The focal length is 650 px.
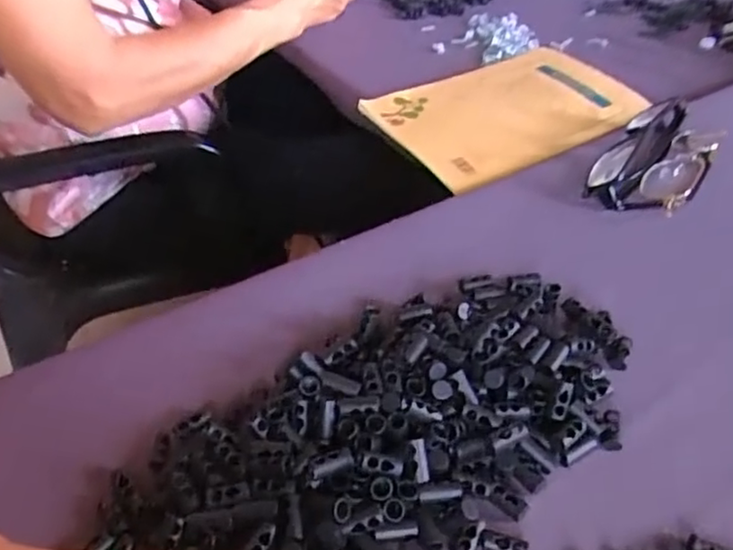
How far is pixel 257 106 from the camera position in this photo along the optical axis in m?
0.687

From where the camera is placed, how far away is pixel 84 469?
0.969 ft

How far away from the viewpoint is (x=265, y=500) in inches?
10.81

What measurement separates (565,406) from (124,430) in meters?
0.209

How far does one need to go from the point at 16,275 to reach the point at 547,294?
58.7 centimetres

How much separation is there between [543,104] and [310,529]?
42.3 centimetres

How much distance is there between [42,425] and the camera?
31.0 cm

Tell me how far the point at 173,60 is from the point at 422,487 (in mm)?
417

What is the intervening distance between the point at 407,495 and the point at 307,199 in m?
0.494

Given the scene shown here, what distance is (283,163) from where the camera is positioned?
714mm

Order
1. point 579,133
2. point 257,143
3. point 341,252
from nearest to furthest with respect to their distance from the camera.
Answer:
point 341,252, point 579,133, point 257,143

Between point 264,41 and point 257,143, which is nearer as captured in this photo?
point 264,41

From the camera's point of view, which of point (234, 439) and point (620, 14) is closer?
point (234, 439)

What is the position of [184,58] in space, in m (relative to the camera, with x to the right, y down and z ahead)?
(-0.151, -0.180, 0.545)

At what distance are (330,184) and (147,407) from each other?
0.441m

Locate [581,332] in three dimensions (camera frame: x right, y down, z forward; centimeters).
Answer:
(11.5, 3.0, 34.9)

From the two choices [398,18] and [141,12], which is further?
[398,18]

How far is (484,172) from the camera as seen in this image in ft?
1.634

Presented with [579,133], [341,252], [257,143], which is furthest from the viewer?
[257,143]

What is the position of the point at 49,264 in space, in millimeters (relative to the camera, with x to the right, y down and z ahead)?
(-345, -11, 714)

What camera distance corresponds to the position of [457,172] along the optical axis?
0.495 metres

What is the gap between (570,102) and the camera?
1.852 feet

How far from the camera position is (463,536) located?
27.2 centimetres
